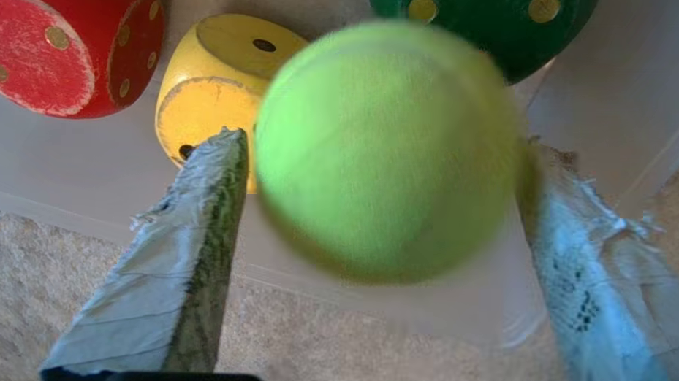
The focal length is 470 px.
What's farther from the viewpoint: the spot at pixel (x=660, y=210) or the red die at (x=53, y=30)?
the spot at pixel (x=660, y=210)

